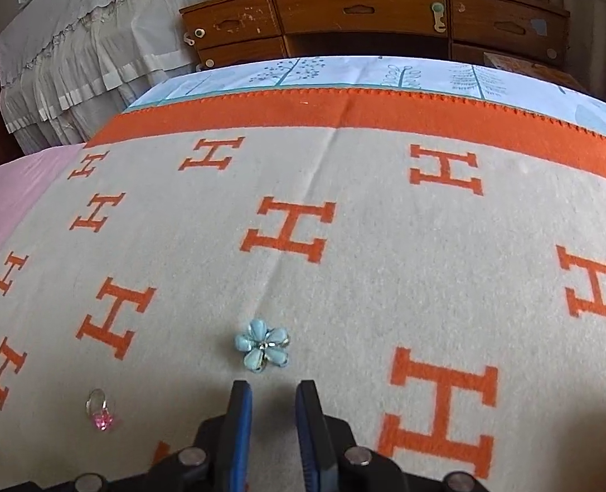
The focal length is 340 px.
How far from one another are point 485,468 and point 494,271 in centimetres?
9.1

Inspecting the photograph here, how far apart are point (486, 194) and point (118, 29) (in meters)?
1.32

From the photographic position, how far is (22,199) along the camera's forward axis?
0.63 m

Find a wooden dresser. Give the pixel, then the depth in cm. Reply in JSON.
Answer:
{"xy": [372, 23], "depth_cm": 81.2}

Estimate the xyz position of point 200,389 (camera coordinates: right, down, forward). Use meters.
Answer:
(-0.043, 0.061, 0.132)

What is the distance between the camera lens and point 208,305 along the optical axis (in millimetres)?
161

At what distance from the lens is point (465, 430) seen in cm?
10.3

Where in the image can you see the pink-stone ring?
(101, 408)

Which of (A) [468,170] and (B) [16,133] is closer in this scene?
(A) [468,170]

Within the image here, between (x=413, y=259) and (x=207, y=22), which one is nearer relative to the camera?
(x=413, y=259)

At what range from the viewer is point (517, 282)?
5.52 inches

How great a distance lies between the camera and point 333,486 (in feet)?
0.21

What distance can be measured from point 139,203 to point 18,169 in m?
0.99

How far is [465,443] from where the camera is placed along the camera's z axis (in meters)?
0.10

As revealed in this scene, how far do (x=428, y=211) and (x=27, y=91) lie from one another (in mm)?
2072

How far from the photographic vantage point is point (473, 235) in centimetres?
16.2

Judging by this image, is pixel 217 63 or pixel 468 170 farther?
pixel 217 63

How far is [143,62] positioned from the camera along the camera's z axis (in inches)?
39.78

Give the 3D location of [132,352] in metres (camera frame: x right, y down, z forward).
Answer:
(-0.085, 0.052, 0.149)
